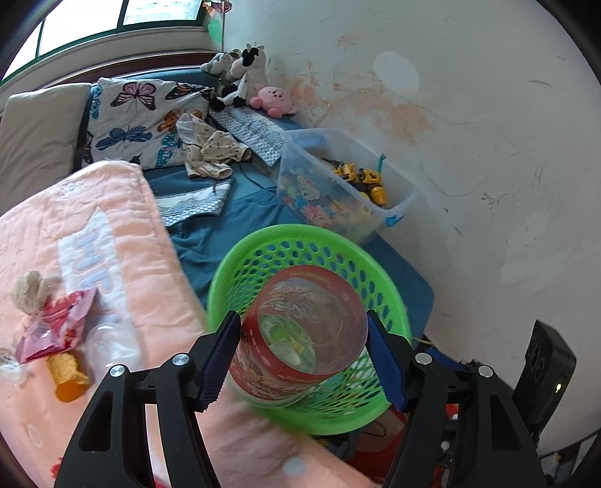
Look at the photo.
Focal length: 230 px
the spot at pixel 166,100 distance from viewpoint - 709 millimetres.
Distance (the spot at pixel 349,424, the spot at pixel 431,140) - 799 millimetres.
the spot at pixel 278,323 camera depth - 103 millimetres.
